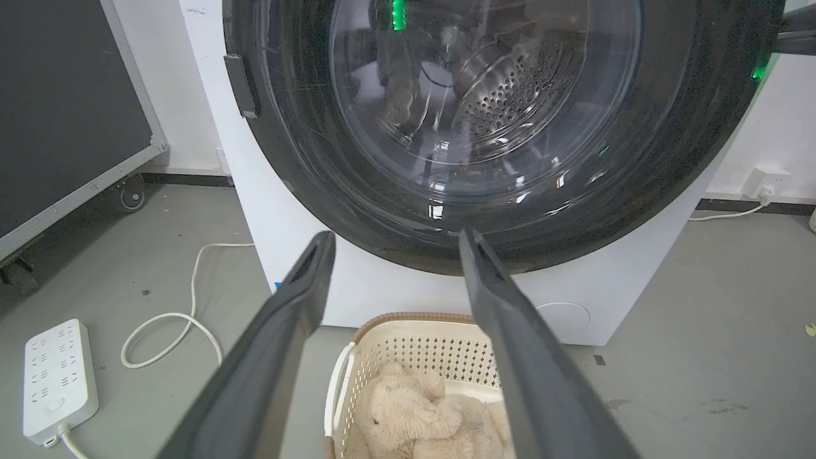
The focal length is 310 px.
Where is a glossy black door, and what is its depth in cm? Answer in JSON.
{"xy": [306, 160], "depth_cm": 35.5}
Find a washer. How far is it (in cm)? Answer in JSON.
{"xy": [382, 294], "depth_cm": 52.1}
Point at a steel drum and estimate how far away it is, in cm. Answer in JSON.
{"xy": [510, 90], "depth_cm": 36.3}
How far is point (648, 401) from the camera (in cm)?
50.7
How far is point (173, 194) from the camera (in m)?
1.08
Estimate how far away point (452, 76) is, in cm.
36.1
